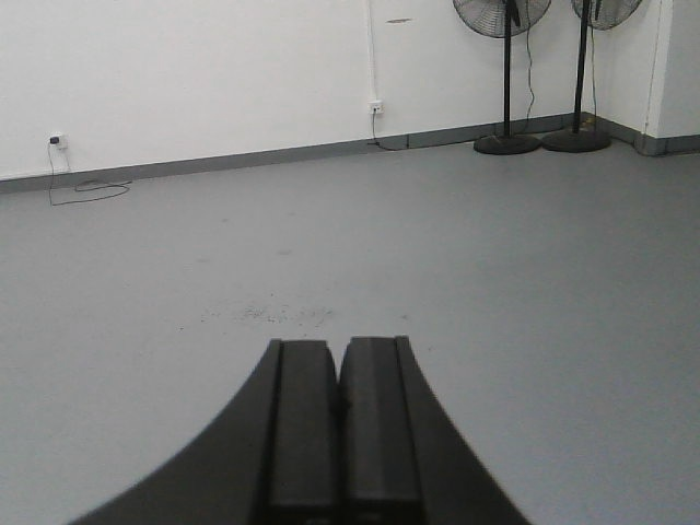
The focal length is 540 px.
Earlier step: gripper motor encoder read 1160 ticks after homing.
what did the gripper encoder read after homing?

1160 ticks

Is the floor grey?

Yes, the floor is grey.

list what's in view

gripper fingers, floor, walls, two fans, outlets, cables

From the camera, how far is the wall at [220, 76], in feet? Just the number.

10.8

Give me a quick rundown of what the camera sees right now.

A mostly empty room with a smooth grey floor and white walls with a grey strip along the base. Two black pedestal fans stand near the right-hand corner, and cables hang from outlets on the back wall. The dark gripper fingers are at the bottom of the frame with some dark specks on the floor ahead of them.

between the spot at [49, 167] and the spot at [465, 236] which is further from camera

spot at [49, 167]

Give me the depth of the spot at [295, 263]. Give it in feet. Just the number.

7.2

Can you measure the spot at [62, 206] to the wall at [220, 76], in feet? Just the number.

3.9

